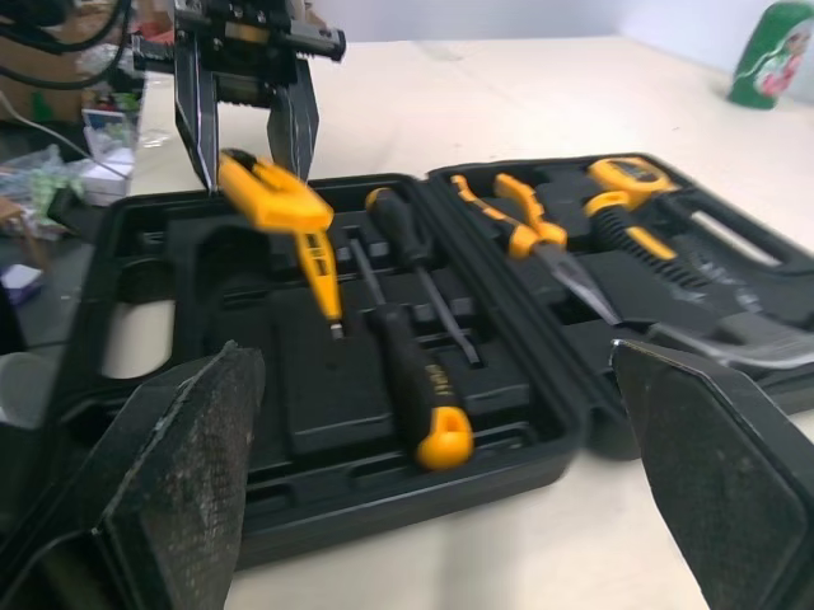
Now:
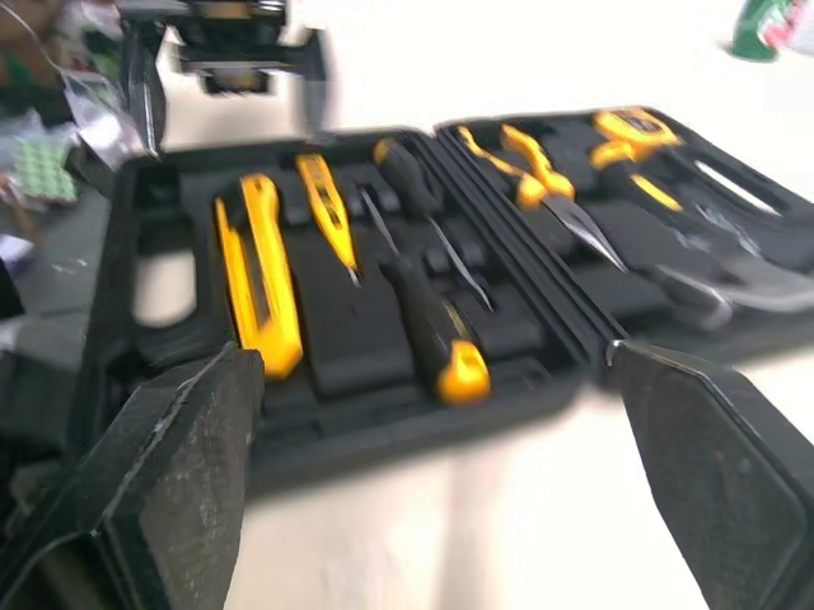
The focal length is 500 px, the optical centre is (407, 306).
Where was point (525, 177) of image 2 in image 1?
[518, 226]
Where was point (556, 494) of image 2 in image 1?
[541, 574]
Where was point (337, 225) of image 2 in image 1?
[324, 274]
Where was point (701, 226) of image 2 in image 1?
[697, 279]
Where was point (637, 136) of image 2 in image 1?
[634, 184]
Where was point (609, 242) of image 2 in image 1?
[602, 294]
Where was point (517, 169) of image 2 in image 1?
[509, 218]
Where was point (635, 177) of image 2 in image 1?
[630, 226]
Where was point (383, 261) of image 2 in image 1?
[368, 313]
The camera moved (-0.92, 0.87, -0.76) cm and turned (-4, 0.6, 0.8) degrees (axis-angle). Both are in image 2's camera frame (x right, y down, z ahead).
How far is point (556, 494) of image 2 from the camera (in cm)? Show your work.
Same point in image 1: (541, 574)
Lens distortion: small
With the camera's turn undone = (541, 574) rotated by (4, -0.6, -0.8) degrees = (534, 528)
Parallax in y = 528 - 494 = 34 px
Pixels from centre = 528 - 306 = 222 px
Depth = (focal length * move down - pixels from centre * move ahead) / parallax = (500 * 0.87 - 222 * (-0.76)) / 34 = (435 - (-168.72)) / 34 = 603.72 / 34 = 17.8 cm
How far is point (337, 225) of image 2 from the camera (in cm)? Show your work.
Same point in image 1: (324, 274)
Lens distortion: small
With the camera's turn undone = (324, 274) rotated by (4, -0.6, -0.8) degrees = (317, 240)
Parallax in x = 317 - 337 = -20 px
Pixels from centre = 317 - 407 = -90 px
Depth = (focal length * move right - pixels from centre * move ahead) / parallax = (500 * (-0.92) - (-90) * (-0.76)) / (-20) = (-460 - 68.4) / (-20) = -528.4 / (-20) = 26.4 cm
